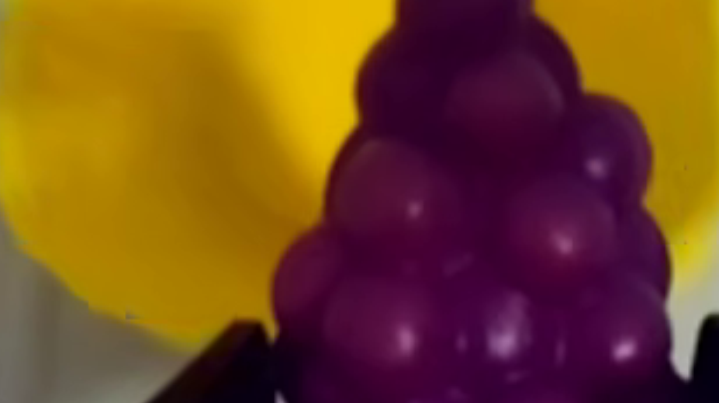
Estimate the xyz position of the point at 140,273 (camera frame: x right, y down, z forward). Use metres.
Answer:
(-0.056, 0.018, 0.223)

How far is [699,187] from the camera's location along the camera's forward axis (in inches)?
8.61

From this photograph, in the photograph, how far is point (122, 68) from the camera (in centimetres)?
28.7

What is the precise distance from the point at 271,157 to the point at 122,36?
7.2 centimetres

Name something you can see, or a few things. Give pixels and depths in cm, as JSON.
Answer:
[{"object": "yellow basket", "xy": [145, 119], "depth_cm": 30.3}]

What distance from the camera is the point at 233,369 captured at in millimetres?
114

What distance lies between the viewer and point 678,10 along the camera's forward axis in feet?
0.799

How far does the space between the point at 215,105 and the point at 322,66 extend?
0.138 feet

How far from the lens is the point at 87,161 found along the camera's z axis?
9.81 inches

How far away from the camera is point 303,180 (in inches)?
12.81

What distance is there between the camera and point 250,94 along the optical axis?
327 mm

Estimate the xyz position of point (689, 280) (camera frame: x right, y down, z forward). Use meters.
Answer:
(0.125, 0.031, 0.327)

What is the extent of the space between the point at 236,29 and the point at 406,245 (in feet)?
0.762

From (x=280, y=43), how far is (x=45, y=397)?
0.524 feet

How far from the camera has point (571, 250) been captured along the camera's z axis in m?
0.111
